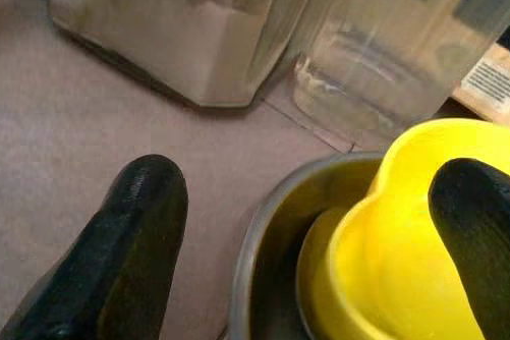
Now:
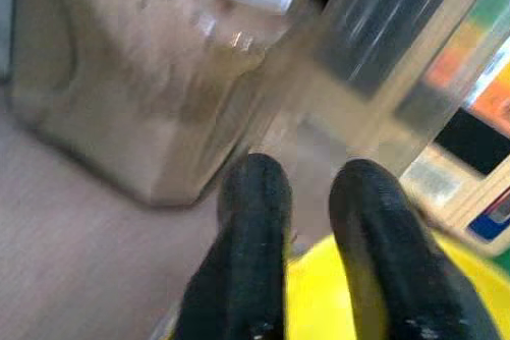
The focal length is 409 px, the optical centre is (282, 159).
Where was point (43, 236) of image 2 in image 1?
[96, 141]
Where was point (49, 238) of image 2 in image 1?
[103, 143]
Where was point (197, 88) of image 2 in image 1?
out of view
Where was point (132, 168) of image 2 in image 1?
[181, 69]
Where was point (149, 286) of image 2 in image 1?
[208, 190]
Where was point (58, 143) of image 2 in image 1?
[101, 51]
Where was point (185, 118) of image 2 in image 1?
[239, 0]
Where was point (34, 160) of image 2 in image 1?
[78, 69]
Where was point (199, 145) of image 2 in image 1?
[253, 35]
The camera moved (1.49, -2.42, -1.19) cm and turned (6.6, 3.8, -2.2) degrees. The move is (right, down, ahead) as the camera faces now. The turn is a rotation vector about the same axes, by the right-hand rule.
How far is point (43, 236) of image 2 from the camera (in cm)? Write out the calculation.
Match in image 1: (96, 141)
Lens distortion: small
With the camera's turn undone = (96, 141) rotated by (-6.6, -3.8, 2.2) degrees = (62, 180)
Parallax in y = 180 - 236 = -56 px
Pixels from centre = 180 - 159 = 21 px
Depth = (focal length * move down - pixels from centre * move ahead) / parallax = (409 * (-2.42) - 21 * (-1.19)) / (-56) = (-989.78 - (-24.99)) / (-56) = -964.79 / (-56) = 17.2 cm
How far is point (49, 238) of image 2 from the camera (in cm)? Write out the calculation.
Match in image 1: (103, 143)
Lens distortion: small
With the camera's turn undone = (103, 143) rotated by (-6.6, -3.8, 2.2) degrees = (69, 183)
Parallax in y = 183 - 238 = -55 px
Pixels from centre = 183 - 159 = 24 px
Depth = (focal length * move down - pixels from centre * move ahead) / parallax = (409 * (-2.42) - 24 * (-1.19)) / (-55) = (-989.78 - (-28.56)) / (-55) = -961.22 / (-55) = 17.5 cm
